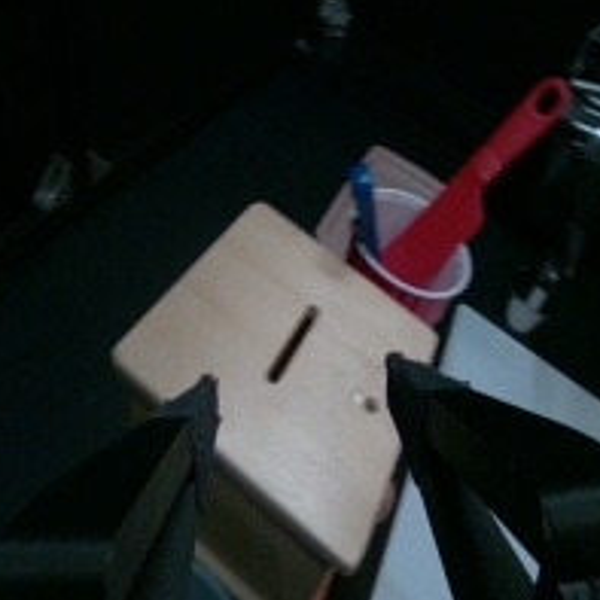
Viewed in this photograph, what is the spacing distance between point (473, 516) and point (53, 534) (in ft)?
0.299

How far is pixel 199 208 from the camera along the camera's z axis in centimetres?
50.7

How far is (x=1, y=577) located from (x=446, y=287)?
356 millimetres

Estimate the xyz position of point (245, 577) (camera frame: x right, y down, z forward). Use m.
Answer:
(-0.034, 0.129, 0.291)

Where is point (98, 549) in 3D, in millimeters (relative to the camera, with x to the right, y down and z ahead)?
(-31, 29, 70)

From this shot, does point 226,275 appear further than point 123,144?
No

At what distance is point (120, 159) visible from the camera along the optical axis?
0.515 metres

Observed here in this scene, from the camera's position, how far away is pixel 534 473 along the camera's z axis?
8.0 cm

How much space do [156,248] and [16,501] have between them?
0.710ft

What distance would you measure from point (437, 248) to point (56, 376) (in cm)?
31.1

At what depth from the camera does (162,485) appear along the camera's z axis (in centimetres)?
9.3

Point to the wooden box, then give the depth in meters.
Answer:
(284, 379), 0.273 meters

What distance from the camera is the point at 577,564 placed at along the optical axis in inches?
2.82

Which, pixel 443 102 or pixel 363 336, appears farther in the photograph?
pixel 443 102

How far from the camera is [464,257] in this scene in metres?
0.386

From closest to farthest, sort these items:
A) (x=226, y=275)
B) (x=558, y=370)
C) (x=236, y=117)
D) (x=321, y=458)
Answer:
1. (x=321, y=458)
2. (x=226, y=275)
3. (x=558, y=370)
4. (x=236, y=117)

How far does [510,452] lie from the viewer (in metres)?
0.087

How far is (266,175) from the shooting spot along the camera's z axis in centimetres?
56.8
